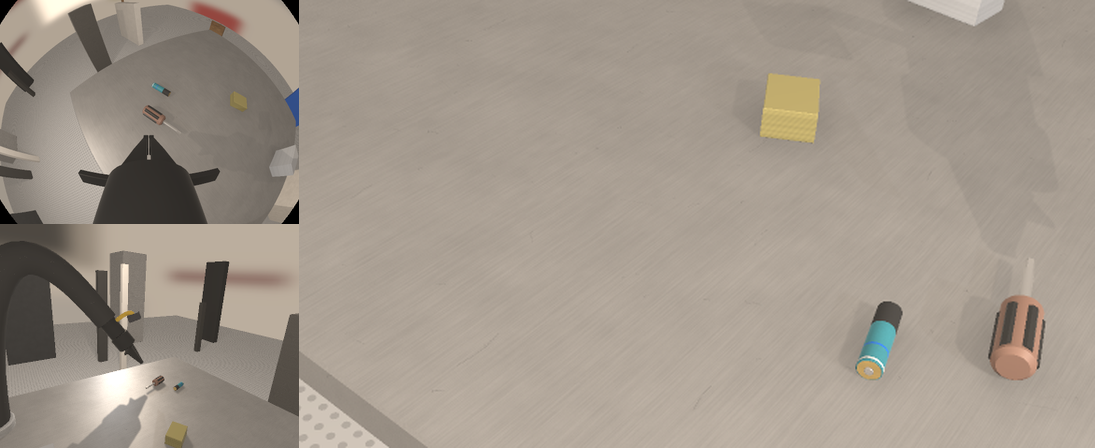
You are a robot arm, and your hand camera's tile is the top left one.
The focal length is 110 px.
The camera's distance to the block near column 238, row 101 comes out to 224 millimetres.
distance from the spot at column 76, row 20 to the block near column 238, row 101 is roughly 1368 millimetres
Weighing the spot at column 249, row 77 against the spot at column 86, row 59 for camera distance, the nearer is the spot at column 249, row 77.
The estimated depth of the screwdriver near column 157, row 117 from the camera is 216 millimetres.
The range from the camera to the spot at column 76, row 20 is 607 millimetres.
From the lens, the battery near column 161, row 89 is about 257 millimetres away.
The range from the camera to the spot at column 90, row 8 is 603 millimetres.
